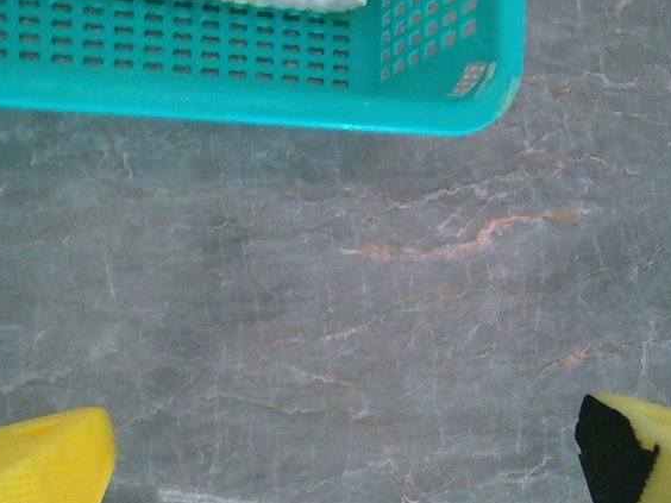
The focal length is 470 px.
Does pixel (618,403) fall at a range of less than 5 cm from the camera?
no
